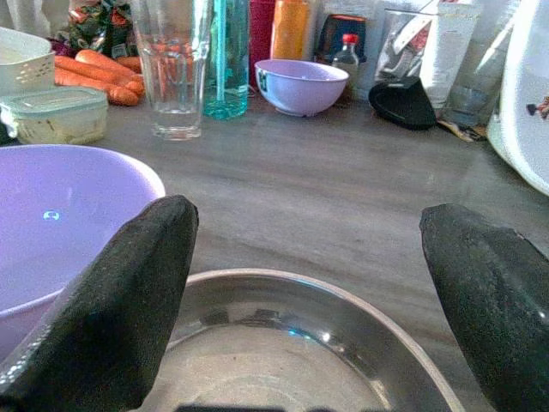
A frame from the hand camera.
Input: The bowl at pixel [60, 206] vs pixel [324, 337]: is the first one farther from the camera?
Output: yes
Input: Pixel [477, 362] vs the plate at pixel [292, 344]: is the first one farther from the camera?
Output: no
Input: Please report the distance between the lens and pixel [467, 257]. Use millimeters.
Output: 77 millimeters
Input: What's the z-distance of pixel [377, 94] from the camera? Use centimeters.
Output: 55.9 centimeters
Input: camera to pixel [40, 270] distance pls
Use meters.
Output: 0.201 meters
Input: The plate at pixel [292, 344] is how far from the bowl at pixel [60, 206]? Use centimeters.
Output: 16.5 centimeters
